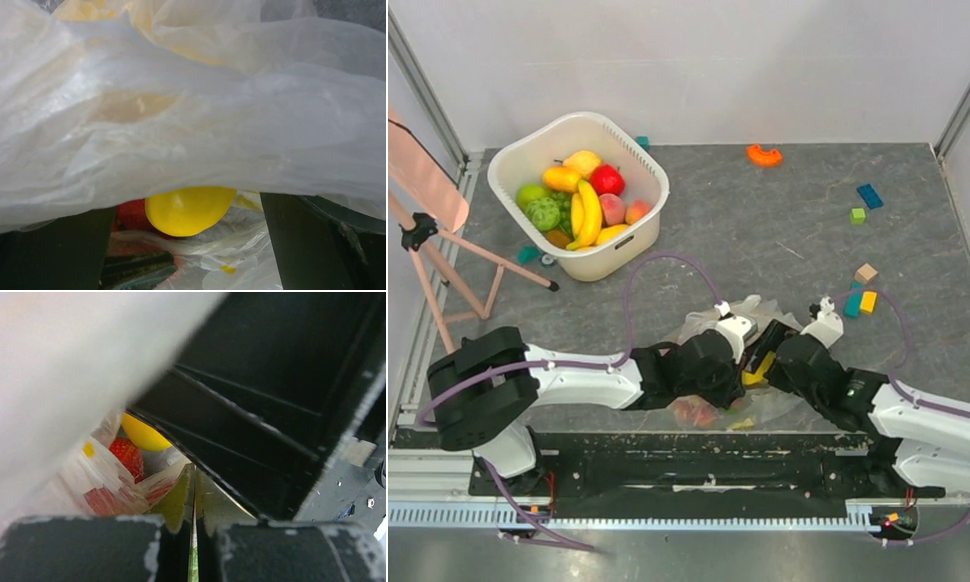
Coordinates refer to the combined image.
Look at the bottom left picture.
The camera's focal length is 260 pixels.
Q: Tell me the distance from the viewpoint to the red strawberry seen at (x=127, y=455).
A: Around 15.2 centimeters.
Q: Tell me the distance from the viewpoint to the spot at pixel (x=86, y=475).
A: Around 14.5 centimeters.
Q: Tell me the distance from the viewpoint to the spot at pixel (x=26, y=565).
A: Around 3.0 centimeters.
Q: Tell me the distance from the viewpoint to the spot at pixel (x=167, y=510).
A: Around 8.3 centimeters.
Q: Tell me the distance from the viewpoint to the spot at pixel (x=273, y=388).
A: Around 6.5 centimeters.
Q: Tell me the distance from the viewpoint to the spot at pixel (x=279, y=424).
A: Around 6.8 centimeters.
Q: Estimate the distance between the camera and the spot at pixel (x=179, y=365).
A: Around 7.6 centimeters.
